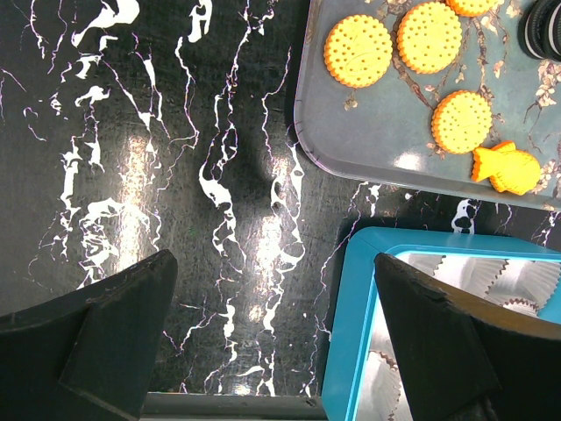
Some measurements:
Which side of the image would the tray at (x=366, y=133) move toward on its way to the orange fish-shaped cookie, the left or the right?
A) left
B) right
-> B
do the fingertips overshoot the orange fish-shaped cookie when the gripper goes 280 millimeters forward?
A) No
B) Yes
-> B
